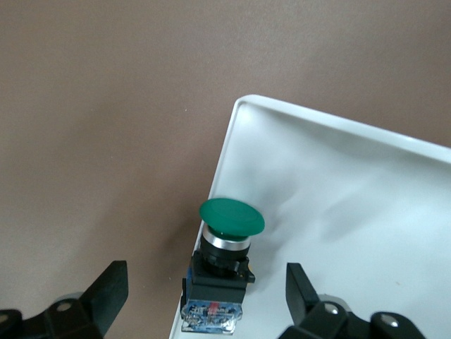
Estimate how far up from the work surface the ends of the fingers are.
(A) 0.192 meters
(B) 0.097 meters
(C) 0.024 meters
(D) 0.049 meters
(B)
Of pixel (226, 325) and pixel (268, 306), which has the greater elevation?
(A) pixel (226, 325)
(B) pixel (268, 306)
(A)
